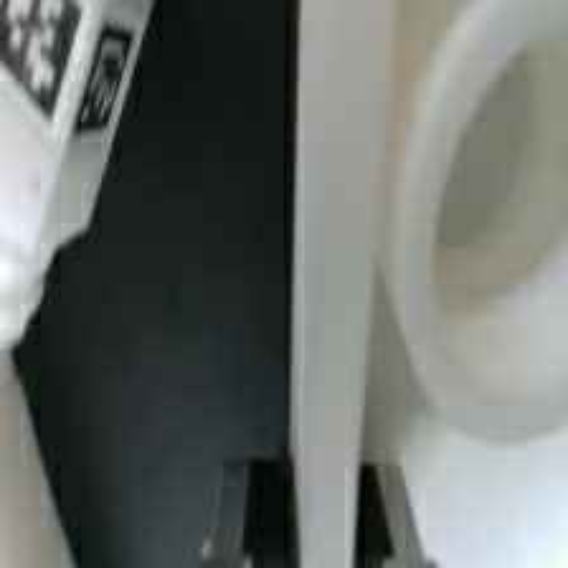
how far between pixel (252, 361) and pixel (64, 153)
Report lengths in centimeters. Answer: Approximately 7.0 cm.
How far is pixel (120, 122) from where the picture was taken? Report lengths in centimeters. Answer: Approximately 13.6 cm.
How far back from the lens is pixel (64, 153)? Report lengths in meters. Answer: Approximately 0.113 m.
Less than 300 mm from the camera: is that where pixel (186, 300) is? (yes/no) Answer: Yes.
